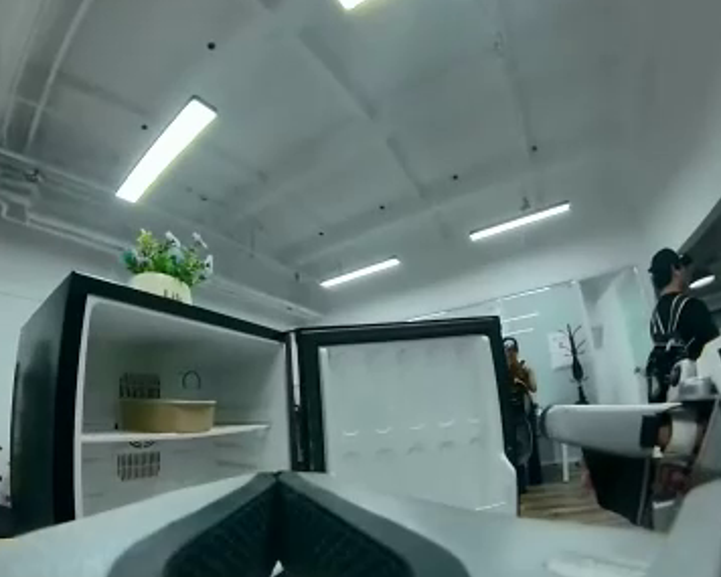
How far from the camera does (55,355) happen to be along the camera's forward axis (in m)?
0.201

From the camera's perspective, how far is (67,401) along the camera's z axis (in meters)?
0.189

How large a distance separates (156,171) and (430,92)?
2632 mm

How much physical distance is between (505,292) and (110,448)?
16.524 feet

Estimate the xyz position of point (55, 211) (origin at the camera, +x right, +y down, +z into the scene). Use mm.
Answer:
(-3115, -976, 2194)

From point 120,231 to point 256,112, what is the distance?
209.7 centimetres

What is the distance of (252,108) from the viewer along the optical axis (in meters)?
2.667

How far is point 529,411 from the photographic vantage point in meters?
2.862

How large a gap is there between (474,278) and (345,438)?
189.53 inches

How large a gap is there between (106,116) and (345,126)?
7.859 ft

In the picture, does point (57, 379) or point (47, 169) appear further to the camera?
point (47, 169)

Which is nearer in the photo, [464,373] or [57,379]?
[57,379]

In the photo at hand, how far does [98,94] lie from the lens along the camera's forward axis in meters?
1.862

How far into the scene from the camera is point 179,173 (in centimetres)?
310.0

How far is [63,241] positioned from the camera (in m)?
2.432

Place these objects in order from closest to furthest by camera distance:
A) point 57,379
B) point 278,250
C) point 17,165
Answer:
point 57,379 → point 17,165 → point 278,250

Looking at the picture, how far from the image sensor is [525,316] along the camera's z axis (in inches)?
173.71

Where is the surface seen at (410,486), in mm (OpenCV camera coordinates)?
(108, 351, 503)

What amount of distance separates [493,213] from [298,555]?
210.91 inches

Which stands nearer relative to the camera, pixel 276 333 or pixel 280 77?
pixel 276 333

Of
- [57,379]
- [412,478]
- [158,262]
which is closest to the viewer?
[57,379]

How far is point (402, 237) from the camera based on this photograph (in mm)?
5232

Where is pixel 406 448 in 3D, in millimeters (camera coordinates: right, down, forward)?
(95, 286, 528)
